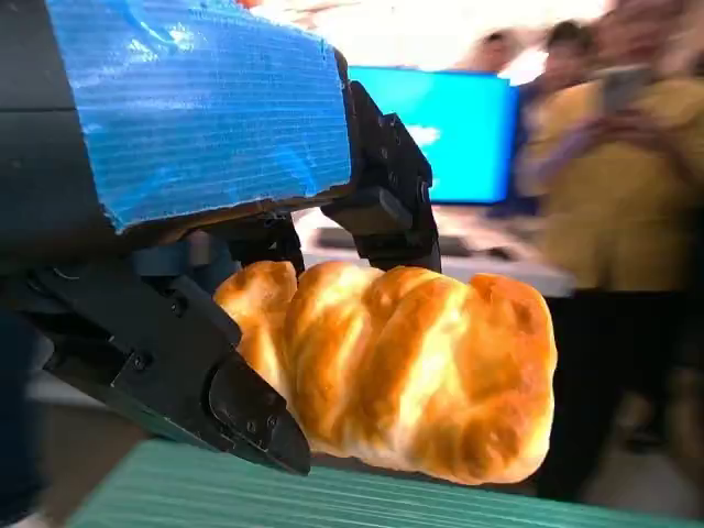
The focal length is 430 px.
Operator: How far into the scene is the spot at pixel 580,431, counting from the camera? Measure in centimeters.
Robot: about 122.0cm
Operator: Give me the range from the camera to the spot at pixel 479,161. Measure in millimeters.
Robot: about 1158mm
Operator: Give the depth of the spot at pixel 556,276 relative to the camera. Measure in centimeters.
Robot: about 101.7cm
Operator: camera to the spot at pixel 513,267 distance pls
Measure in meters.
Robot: about 1.033m
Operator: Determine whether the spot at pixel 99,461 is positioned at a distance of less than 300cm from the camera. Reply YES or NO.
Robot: YES
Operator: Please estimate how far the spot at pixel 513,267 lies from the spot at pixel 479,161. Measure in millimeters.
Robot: about 316mm
